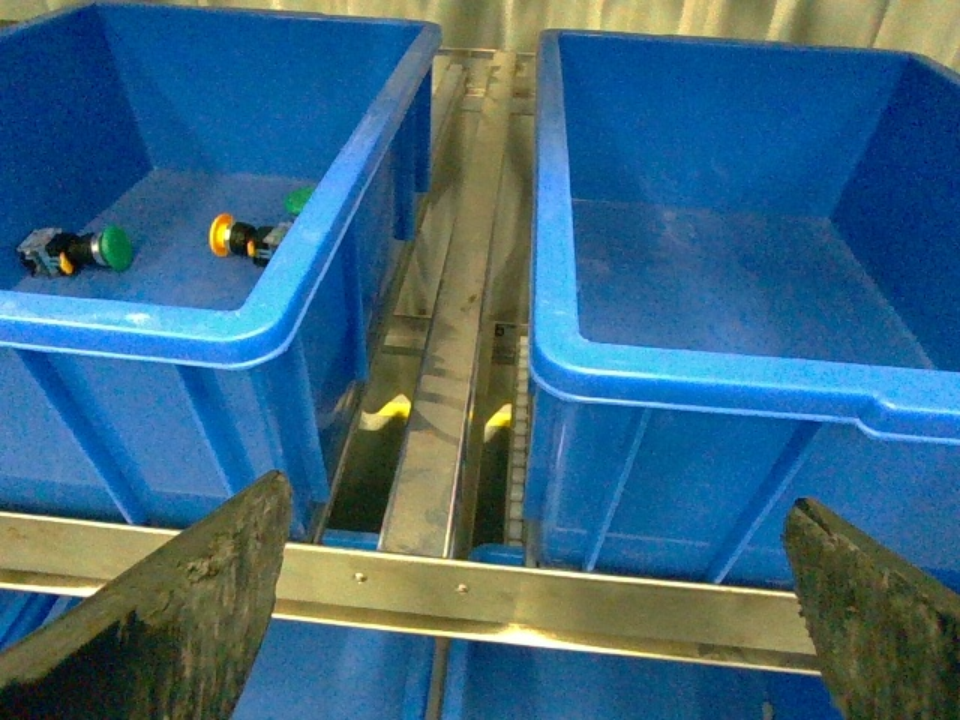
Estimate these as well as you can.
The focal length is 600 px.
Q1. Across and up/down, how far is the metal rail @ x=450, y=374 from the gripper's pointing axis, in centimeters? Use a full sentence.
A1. The sideways and vertical offset from the gripper's axis to the metal rail @ x=450, y=374 is 2.8 centimeters left and 13.5 centimeters down.

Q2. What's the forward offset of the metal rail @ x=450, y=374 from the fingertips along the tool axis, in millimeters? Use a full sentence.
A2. The along-axis distance from the fingertips to the metal rail @ x=450, y=374 works out to 268 millimeters.

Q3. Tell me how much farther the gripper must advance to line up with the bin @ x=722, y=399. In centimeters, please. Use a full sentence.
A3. The approach-axis offset between the TCP and the bin @ x=722, y=399 is 9.5 centimeters.

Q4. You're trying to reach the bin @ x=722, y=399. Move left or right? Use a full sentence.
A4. The lateral correction needed for the bin @ x=722, y=399 is to the right.

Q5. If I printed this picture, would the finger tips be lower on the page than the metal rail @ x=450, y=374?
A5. Yes.

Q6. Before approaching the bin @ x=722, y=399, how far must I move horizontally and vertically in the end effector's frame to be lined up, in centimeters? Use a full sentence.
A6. The in-plane displacement from the gripper axis to the bin @ x=722, y=399 amounts to 7.5 centimeters right and 4.3 centimeters down.

